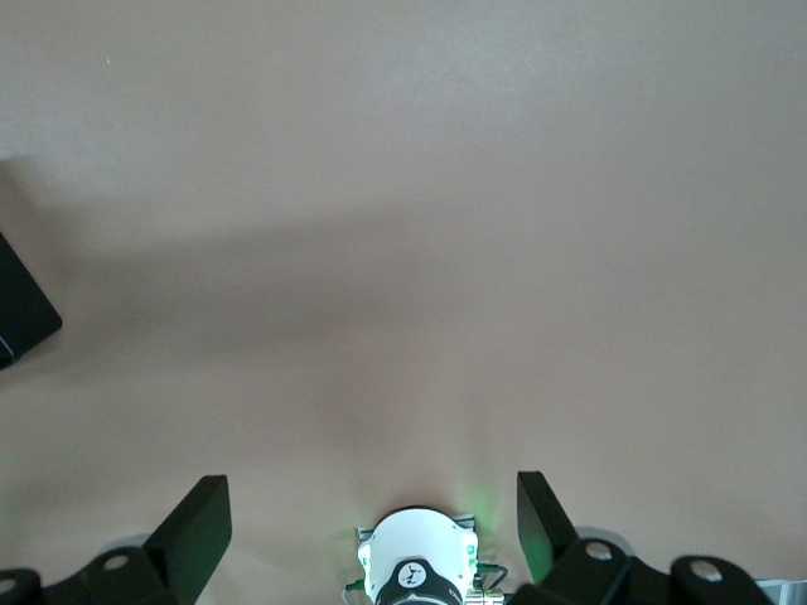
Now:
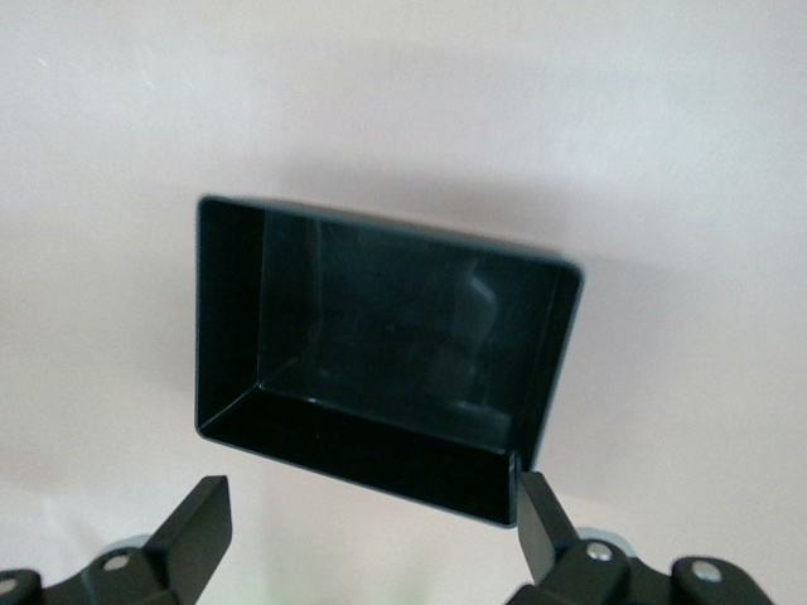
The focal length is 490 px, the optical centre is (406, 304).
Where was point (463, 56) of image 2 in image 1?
out of view
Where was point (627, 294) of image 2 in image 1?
[567, 106]
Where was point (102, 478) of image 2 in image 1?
[169, 462]
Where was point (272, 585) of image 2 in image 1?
[360, 486]
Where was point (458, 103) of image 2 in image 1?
out of view
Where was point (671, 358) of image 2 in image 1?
[614, 145]
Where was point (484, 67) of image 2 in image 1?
out of view
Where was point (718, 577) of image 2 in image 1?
on the gripper
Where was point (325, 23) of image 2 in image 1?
out of view
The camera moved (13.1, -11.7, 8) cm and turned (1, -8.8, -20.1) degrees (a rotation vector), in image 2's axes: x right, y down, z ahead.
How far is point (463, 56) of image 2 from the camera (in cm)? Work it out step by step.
Match in image 1: out of view, so can't triangulate
Estimated depth ≈ 41.9 cm
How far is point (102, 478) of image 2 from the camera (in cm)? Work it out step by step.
Match in image 1: (169, 462)
Lens distortion: small
Without the rotation = (169, 462) rotated by (-1, 8.8, 20.1) degrees = (216, 388)
Disparity in x = 216 - 102 = 114 px
Pixels from centre = 216 - 406 = -190 px
Depth = (focal length * move right - pixels from centre * move ahead) / disparity = (490 * 13.1 - (-190) * 8) / 114 = (6419 - (-1520)) / 114 = 7939 / 114 = 69.6 cm
